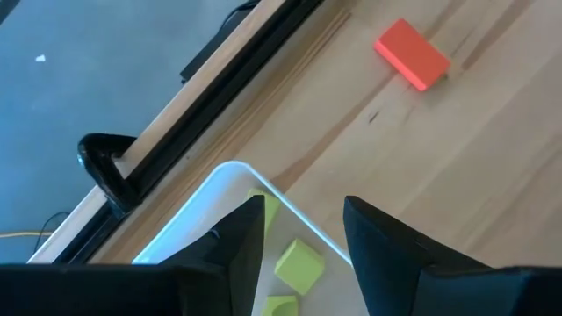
Operator: Tap the small solid orange cube near (402, 46) on its right side, camera view. Does the small solid orange cube near (402, 46) end up closer or farther, relative to the yellow-green block near (299, 267)?
Robot: closer
Operator: To push the small solid orange cube near (402, 46) away from the yellow-green block near (299, 267), should I put my hand on the left or right side of the small solid orange cube near (402, 46), as seen from the camera?
Robot: left
